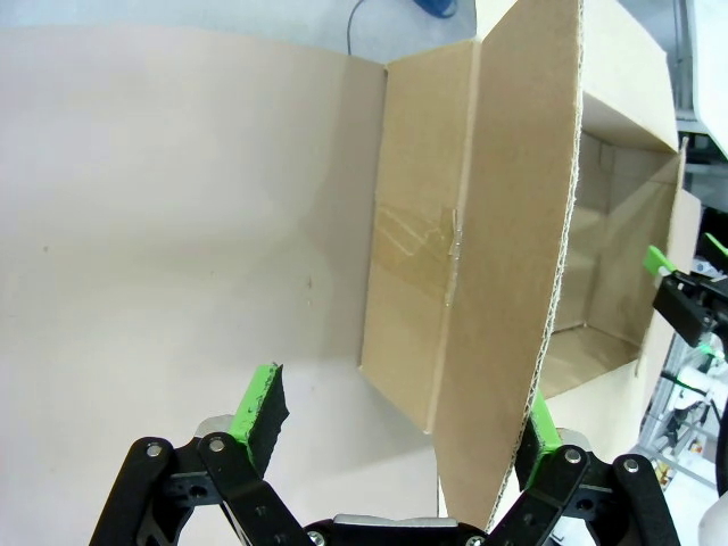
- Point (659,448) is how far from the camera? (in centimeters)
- Roughly 143.3 cm.
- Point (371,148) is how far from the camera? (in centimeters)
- Roughly 30.1 cm.
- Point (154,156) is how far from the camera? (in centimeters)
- Roughly 23.1 cm.
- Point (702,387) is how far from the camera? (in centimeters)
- Roughly 125.9 cm.
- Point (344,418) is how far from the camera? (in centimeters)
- Roughly 35.7 cm.
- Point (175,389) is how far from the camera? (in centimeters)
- Roughly 27.7 cm.
